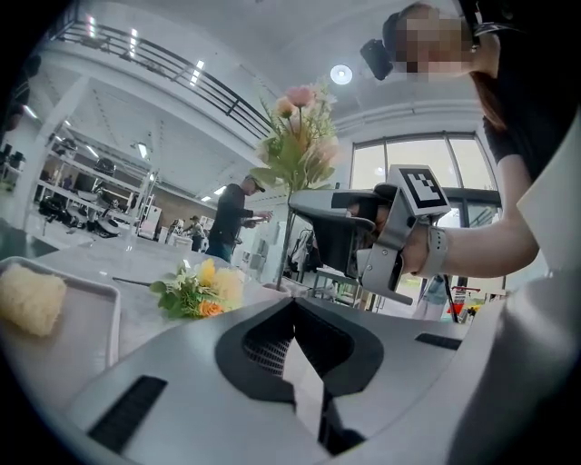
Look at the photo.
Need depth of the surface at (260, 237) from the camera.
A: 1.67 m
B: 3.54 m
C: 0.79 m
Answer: B: 3.54 m
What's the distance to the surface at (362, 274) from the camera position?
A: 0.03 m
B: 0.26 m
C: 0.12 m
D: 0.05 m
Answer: C: 0.12 m
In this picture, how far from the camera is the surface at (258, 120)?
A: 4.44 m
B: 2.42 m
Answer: B: 2.42 m
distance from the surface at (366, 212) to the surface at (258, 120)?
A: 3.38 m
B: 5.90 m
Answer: A: 3.38 m
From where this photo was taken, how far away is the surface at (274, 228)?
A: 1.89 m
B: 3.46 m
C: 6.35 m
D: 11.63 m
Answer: B: 3.46 m
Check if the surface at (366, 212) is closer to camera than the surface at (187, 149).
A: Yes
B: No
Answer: A: Yes
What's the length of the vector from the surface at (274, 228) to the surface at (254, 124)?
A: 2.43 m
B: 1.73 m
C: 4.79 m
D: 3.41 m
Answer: A: 2.43 m
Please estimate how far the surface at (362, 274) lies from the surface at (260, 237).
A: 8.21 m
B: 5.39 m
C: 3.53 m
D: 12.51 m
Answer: C: 3.53 m
